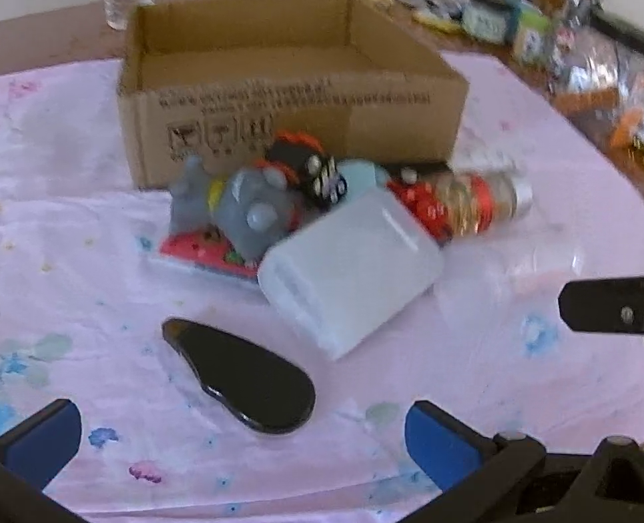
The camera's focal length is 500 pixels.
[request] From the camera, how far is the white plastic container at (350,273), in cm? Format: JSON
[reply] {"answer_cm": 24}
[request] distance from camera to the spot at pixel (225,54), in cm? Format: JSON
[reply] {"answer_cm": 49}
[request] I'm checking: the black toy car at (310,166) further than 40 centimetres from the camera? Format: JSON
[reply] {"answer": false}
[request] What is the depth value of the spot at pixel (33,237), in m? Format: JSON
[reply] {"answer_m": 0.28}
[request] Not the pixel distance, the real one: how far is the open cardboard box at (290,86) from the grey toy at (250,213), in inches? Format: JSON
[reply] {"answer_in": 4}
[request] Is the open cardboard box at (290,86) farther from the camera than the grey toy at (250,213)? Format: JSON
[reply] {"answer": true}
